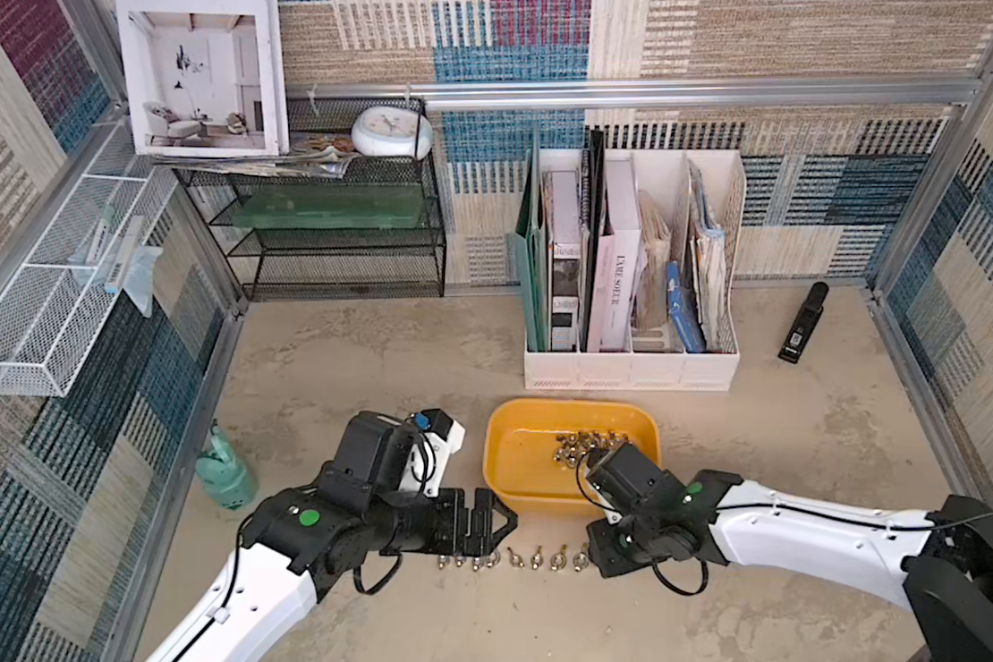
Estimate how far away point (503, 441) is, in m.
1.024
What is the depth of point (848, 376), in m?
1.116
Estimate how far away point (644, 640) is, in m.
0.852
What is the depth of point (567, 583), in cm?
90.2
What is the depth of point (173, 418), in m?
1.077
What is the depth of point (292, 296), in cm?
123.9
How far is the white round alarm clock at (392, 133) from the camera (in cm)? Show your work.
Opposite edges: (353, 133), (430, 133)
Real span ≈ 10.1 cm
Span in the image = 430 - 353 = 77 px
Focal length ≈ 680 px
Distance = focal length · real span / span in the image = 680 · 10.1 / 77 = 89.2 cm
